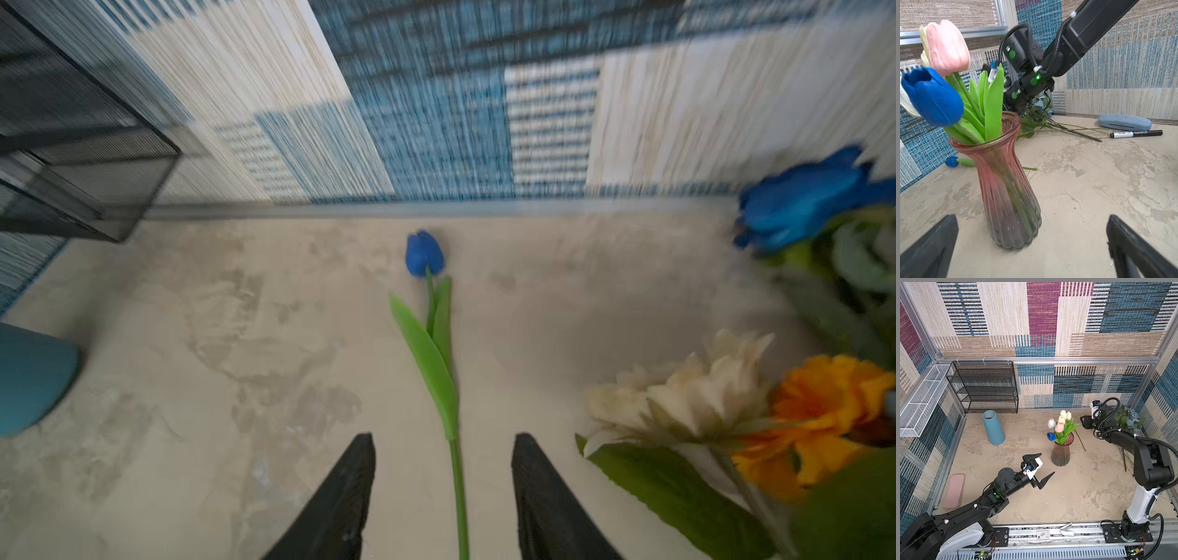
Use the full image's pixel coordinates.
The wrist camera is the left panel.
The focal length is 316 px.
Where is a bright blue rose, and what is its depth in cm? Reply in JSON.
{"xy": [800, 203], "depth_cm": 18.3}
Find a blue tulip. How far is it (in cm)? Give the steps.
Pixel: (426, 254)
Opposite edges: (417, 232), (427, 270)
Size in the image = sqrt((427 - 417)^2 + (270 - 232)^2) = 39 px
Physical size ≈ 3.3 cm
Depth = focal length * physical size / size in the image = 316 * 3.3 / 39 = 26.7 cm
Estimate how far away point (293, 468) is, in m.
0.240
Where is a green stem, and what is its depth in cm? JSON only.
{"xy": [457, 485], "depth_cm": 20.5}
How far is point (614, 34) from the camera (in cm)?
21.1
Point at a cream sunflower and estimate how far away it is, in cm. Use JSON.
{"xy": [703, 388], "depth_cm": 13.9}
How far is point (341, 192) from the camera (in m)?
0.403
